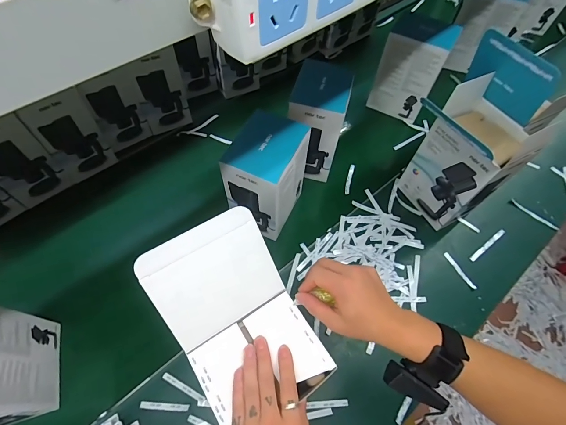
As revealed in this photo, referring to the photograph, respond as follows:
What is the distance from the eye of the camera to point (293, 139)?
57.4cm

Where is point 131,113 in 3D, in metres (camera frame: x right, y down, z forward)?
(-0.379, -0.246, 0.775)

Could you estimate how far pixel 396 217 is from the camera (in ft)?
2.45

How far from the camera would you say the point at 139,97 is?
2.473 ft

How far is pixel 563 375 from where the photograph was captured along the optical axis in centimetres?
124.7

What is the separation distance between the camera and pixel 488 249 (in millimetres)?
722

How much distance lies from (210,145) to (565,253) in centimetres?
166.3

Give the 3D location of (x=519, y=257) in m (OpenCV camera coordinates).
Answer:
(0.532, 0.100, 0.719)

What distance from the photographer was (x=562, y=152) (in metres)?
0.86

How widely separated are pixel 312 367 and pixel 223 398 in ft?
0.37

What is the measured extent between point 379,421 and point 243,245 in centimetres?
42.2

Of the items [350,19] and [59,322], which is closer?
[59,322]

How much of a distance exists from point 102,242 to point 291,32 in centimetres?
70.9

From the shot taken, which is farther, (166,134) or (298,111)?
(166,134)

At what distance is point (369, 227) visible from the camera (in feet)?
2.43

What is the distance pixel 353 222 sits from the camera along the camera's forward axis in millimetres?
746

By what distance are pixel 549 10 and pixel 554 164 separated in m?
0.65

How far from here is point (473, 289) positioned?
2.205 feet

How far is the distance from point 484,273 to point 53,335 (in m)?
0.88

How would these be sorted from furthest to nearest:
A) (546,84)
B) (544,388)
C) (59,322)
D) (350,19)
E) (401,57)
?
(350,19)
(401,57)
(59,322)
(546,84)
(544,388)

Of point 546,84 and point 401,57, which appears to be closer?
point 546,84

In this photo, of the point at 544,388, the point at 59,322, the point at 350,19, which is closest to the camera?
the point at 544,388

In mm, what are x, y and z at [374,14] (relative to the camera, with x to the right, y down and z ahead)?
(316, -680, 1080)
